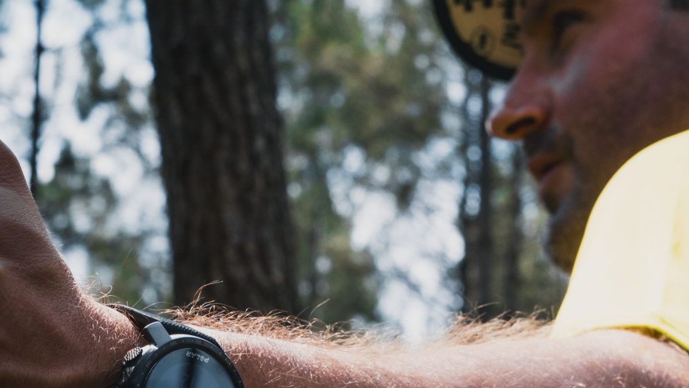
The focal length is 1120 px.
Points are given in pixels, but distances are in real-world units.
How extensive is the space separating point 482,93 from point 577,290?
16.7 m

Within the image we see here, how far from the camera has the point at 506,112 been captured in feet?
8.46

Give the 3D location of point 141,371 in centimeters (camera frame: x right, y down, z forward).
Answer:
(-19, 16, 101)

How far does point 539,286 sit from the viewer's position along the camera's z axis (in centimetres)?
2460

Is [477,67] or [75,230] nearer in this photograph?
[477,67]

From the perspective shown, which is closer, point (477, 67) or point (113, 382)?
point (113, 382)

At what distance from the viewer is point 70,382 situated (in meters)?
0.98

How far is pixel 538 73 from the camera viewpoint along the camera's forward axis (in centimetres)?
263

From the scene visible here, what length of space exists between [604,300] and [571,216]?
1262mm

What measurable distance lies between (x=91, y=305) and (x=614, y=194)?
2.46ft

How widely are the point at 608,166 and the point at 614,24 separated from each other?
0.30 meters

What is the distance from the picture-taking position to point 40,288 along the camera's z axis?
99 centimetres

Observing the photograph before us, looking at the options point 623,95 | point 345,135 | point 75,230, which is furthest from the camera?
point 345,135

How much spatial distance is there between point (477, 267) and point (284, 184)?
14153mm

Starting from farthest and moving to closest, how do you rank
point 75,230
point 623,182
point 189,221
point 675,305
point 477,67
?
point 75,230, point 189,221, point 477,67, point 623,182, point 675,305

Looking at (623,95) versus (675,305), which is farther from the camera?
(623,95)

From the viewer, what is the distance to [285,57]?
2184 cm

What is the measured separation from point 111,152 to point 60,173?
11.1 ft

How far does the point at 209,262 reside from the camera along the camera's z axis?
4.91 m

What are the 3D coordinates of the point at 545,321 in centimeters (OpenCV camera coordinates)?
(41, 26, 235)

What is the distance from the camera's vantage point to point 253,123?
5.15 metres

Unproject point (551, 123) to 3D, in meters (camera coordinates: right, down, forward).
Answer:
(0.44, -0.15, 2.51)

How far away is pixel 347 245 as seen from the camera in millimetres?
24806
